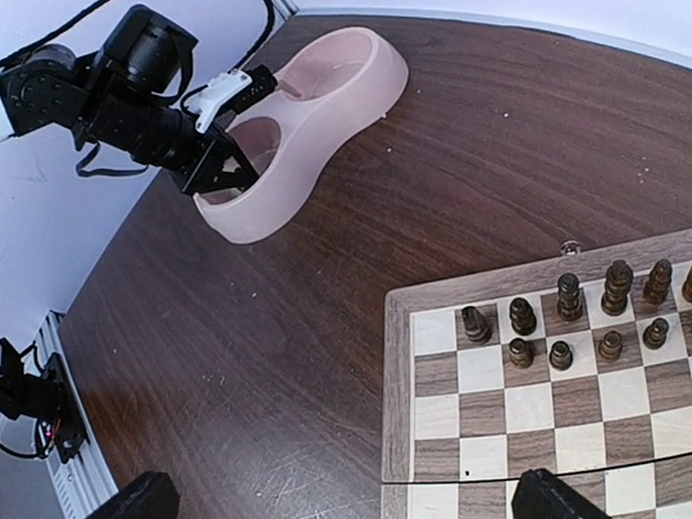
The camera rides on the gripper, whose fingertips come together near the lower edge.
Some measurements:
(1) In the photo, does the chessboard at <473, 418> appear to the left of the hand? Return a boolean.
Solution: False
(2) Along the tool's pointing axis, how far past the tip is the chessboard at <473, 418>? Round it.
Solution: Looks like 5 in.
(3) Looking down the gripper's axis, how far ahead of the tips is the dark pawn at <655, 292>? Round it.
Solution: Roughly 5 in.
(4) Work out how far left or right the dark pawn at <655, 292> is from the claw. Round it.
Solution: For the dark pawn at <655, 292>: 8 in right.
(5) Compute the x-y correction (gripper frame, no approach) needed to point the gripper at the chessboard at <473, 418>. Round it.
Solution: Go 3 in right and 4 in down.
